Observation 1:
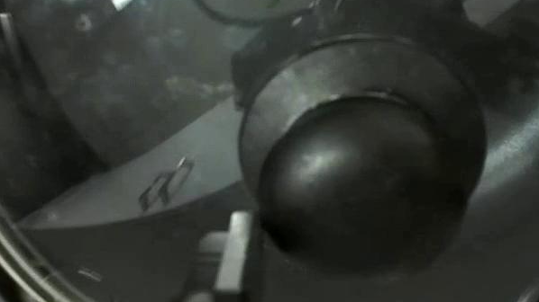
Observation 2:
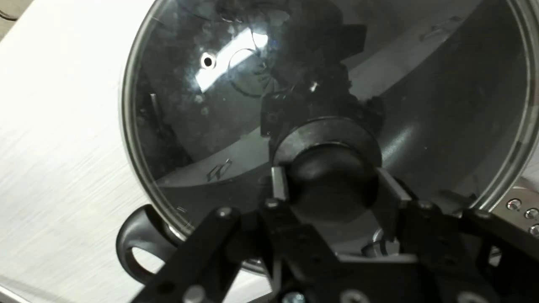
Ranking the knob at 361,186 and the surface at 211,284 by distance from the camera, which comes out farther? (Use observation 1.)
knob at 361,186
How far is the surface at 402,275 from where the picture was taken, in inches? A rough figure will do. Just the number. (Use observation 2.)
4
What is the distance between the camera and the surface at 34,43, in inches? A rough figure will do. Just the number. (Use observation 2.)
11
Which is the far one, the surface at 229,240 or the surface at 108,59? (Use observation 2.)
surface at 108,59
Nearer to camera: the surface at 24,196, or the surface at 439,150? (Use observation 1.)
surface at 439,150
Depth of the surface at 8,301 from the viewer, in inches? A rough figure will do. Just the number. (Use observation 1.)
8
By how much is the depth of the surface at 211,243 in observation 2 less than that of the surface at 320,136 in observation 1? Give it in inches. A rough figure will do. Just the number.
2
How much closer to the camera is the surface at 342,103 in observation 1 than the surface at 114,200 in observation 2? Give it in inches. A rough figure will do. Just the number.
9
